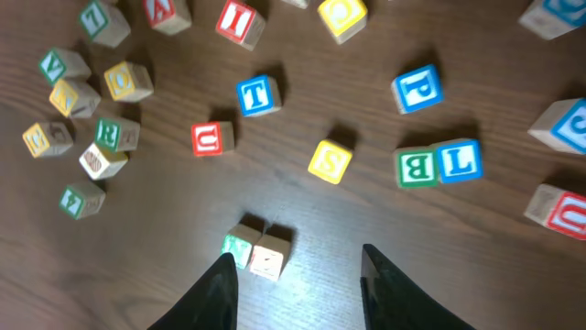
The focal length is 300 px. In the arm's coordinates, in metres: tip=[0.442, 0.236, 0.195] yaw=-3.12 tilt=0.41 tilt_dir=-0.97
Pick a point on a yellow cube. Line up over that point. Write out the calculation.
Yellow cube: pixel (328, 165)
Going straight down, the gripper lands at: (339, 182)
Error right in the image ≈ -0.009 m
Error up in the image ≈ 0.020 m
Image right, in the arm's axes = (cos(yaw), sin(yaw)) = (cos(-3.12), sin(-3.12)) = (-1.000, -0.022)
Image up, in the arm's axes = (-sin(yaw), cos(yaw)) = (0.022, -1.000)
Move = error right · image right + error up · image up = -0.009 · (-1.000, -0.022) + 0.020 · (0.022, -1.000) = (0.009, -0.020) m
Target = tip + move = (0.442, 0.236) + (0.009, -0.020) = (0.451, 0.216) m
Length of the move = √(0.009² + (-0.020)²) = 0.022 m
Lined up to begin with (within 0.02 m)? 0.022 ≥ 0.02, so no
